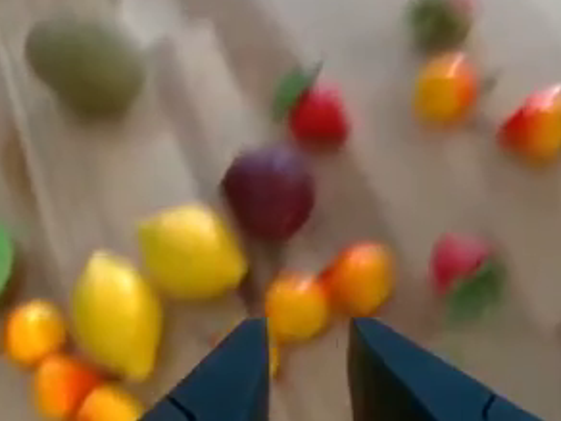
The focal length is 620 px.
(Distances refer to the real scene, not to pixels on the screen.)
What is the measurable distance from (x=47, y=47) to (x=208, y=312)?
16.9 centimetres

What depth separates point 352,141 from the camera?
0.35 m

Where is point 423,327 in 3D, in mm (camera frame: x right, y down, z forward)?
(69, 57, 302)

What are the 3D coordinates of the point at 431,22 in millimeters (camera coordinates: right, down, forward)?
(82, -103, 347)

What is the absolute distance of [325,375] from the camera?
0.980ft

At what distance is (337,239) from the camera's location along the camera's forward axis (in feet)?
1.07

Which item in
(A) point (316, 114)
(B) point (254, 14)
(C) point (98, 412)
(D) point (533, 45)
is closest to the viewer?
(C) point (98, 412)

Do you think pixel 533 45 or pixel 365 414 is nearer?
pixel 365 414

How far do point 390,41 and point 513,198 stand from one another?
0.12m

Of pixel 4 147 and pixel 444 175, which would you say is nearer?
pixel 444 175

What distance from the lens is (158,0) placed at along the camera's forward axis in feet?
1.32

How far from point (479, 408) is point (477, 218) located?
0.26 metres

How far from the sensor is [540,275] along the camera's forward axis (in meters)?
0.31

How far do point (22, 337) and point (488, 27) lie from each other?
0.30 meters

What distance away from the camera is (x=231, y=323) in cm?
31.4

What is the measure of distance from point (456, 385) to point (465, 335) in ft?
0.77

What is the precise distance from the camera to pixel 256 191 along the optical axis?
11.72 inches

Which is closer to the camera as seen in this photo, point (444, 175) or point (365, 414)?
point (365, 414)

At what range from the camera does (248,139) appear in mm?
354

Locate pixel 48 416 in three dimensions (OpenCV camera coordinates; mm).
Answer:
(-109, 97, 284)

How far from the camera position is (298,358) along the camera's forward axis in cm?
30.3

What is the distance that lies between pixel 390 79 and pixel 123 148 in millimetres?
158

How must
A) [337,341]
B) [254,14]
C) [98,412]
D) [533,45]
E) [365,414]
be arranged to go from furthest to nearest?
[254,14] → [533,45] → [337,341] → [98,412] → [365,414]
